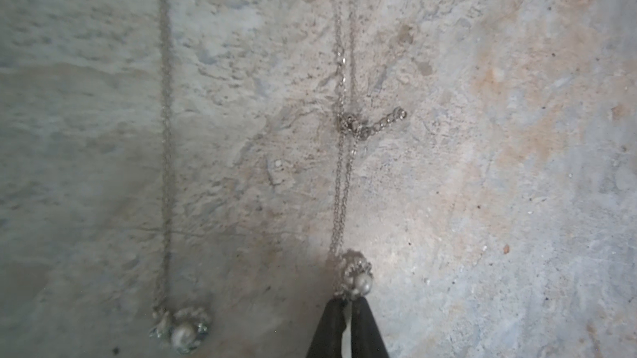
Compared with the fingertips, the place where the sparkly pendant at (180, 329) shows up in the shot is lower.
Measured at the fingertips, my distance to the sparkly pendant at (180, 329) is 5.1cm.
